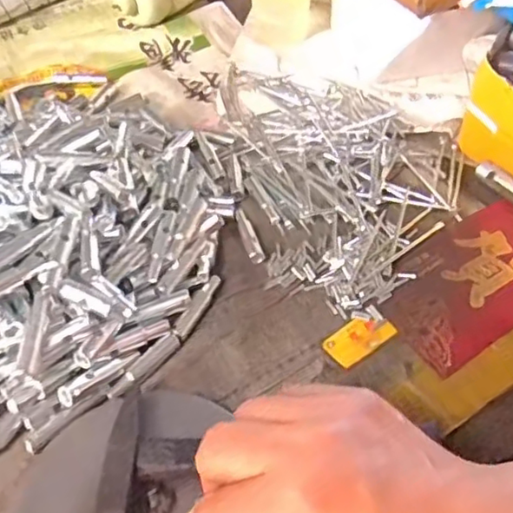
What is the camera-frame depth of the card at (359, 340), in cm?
37.9
